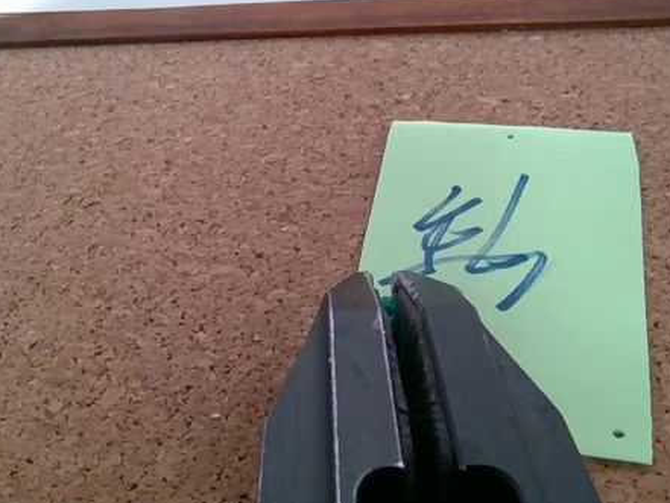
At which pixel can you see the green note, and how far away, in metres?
[530,278], 0.111 metres

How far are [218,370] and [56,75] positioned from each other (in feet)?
0.415

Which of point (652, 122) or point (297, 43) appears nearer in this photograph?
point (652, 122)

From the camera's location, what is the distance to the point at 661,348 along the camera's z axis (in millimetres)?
99

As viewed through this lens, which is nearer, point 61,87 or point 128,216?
point 128,216

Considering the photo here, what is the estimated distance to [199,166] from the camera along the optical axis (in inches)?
5.69

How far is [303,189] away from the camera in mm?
135

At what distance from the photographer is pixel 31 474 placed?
0.096m

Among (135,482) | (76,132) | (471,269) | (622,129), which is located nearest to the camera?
(135,482)

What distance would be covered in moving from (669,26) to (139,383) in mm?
160

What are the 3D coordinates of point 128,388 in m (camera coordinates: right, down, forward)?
(-0.037, 0.025, 0.105)

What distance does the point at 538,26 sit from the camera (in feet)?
0.548

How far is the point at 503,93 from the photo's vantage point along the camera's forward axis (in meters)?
0.149

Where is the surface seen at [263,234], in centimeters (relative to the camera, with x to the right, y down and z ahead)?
(-1.5, -0.4, 12.7)

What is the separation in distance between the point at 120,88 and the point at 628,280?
142 mm

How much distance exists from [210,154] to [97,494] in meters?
0.084

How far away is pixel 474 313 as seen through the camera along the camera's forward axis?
8.3 centimetres

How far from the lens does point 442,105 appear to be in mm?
149
